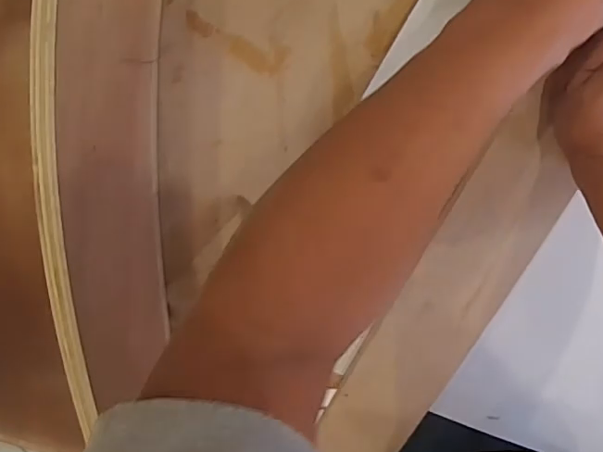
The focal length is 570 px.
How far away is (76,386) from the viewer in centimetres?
34.6

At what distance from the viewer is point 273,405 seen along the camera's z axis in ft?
0.848

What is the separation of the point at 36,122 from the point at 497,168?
1.028 ft

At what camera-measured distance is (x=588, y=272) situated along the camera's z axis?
43.8cm

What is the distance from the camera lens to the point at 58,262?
1.060ft

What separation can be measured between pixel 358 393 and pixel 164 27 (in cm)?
34.1

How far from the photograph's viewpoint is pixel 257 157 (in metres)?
0.445

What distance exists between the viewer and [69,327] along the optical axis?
335 mm

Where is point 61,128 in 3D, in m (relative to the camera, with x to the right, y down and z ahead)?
(-0.140, -0.054, 0.302)

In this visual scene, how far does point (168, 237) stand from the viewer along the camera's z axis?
0.477m

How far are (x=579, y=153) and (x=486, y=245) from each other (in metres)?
0.104

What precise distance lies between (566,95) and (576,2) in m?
0.089

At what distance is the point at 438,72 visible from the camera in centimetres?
27.9

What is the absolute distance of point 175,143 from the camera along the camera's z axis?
451 millimetres

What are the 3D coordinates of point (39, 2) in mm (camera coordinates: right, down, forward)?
(-152, -118, 274)

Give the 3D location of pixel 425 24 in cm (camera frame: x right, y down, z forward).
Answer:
(8.2, -14.4, 38.1)
